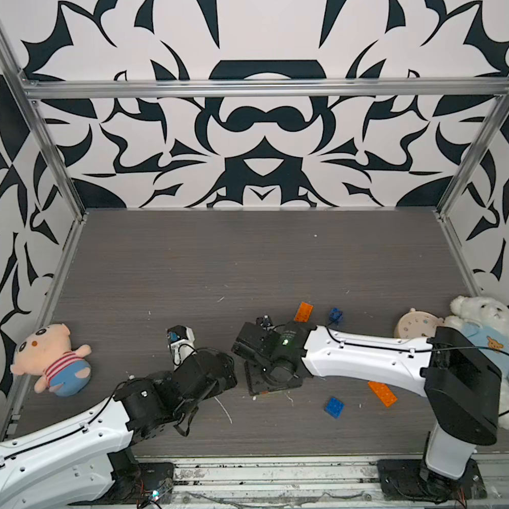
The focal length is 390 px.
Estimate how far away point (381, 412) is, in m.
0.841
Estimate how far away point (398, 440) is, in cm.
81.0
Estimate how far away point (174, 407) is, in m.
0.597
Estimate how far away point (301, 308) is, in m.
0.998
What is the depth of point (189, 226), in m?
1.252
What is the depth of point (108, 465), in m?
0.635
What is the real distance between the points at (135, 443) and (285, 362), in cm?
24.7
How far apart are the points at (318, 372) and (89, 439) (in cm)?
32.9
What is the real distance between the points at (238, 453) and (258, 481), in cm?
6.4
